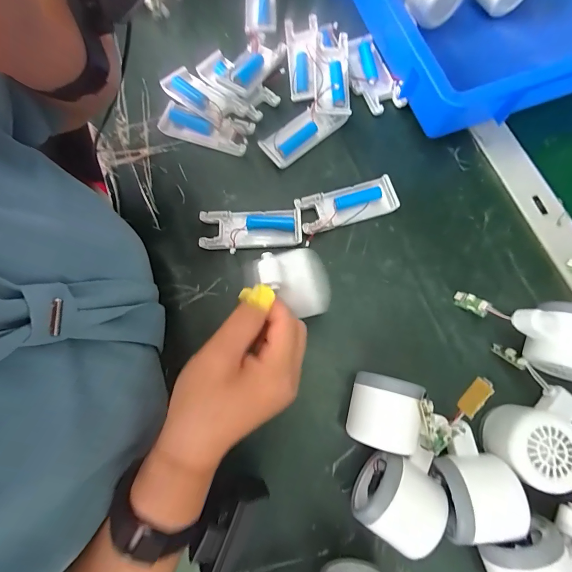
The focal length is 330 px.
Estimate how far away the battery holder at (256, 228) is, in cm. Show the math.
Edge pixels: (198, 239), (302, 237)
Actual span ≈ 11.0 cm
Span in the image = sqrt((302 - 198)^2 + (239 - 237)^2) = 104 px
Distance from the camera = focal length * actual span / span in the image = 330 * 11.0 / 104 = 34.9 cm
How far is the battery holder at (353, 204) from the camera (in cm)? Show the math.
Edge pixels: (302, 224), (398, 197)
Actual span ≈ 10.5 cm
Span in the image = sqrt((398 - 302)^2 + (224 - 197)^2) = 100 px
Distance from the camera = focal length * actual span / span in the image = 330 * 10.5 / 100 = 34.6 cm
